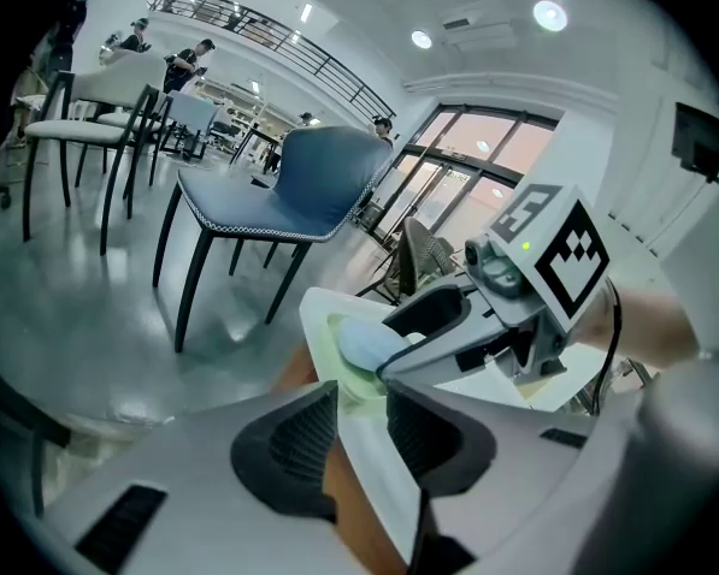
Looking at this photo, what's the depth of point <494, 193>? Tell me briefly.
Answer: Along the camera's viewing axis, point <494, 193> is 251 centimetres out.
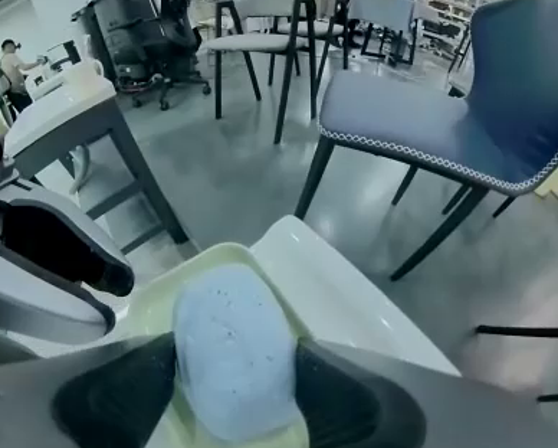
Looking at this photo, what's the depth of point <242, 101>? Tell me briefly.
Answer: Along the camera's viewing axis, point <242, 101> is 134 centimetres out.
